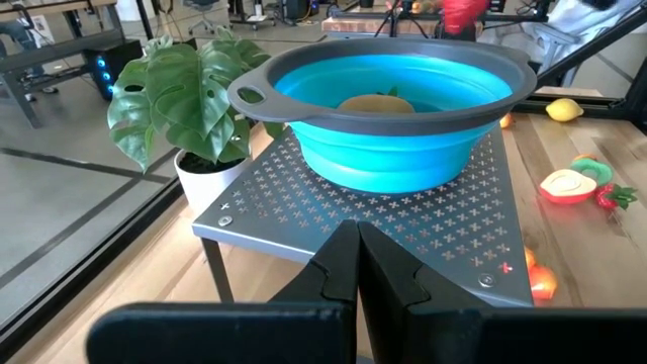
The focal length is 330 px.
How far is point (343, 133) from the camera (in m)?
0.192
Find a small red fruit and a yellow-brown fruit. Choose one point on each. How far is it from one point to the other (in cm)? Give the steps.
Small red fruit: pixel (608, 198), depth ≈ 42.0 cm
Yellow-brown fruit: pixel (374, 101), depth ≈ 26.8 cm
Difference across the image ≈ 33.8 cm
Depth difference = 42.0 − 26.8 = 15.2 cm
Total distance = √(difference across the image² + depth difference²) = √(33.8² + 15.2²) = 37.1 cm
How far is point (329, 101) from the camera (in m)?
0.320
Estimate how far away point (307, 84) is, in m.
0.307
